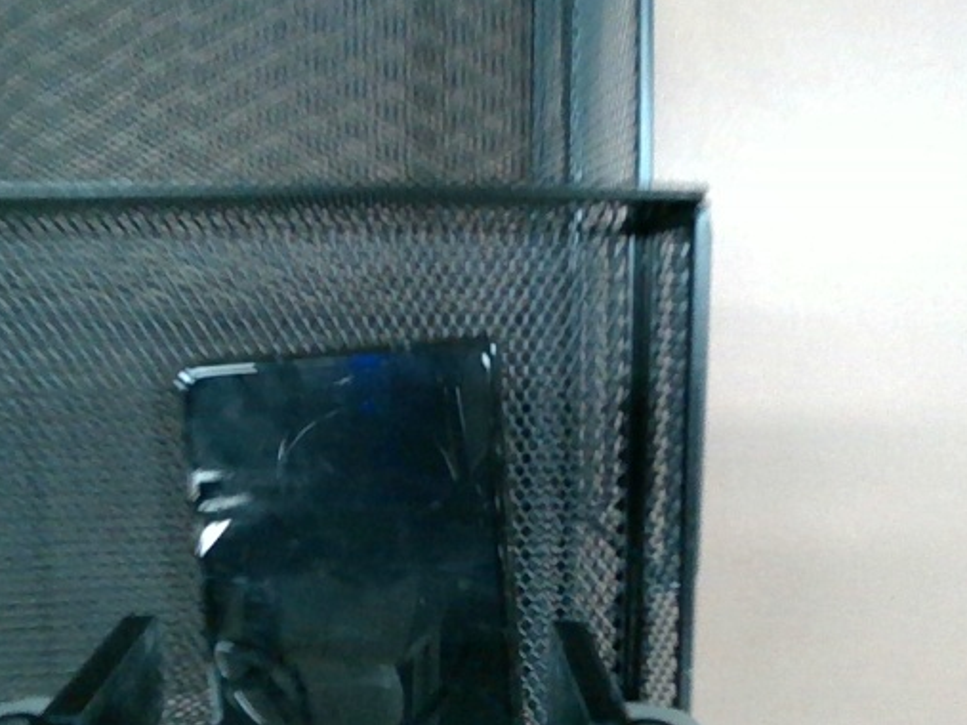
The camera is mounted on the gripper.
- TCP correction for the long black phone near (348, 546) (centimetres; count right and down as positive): (0, -2)
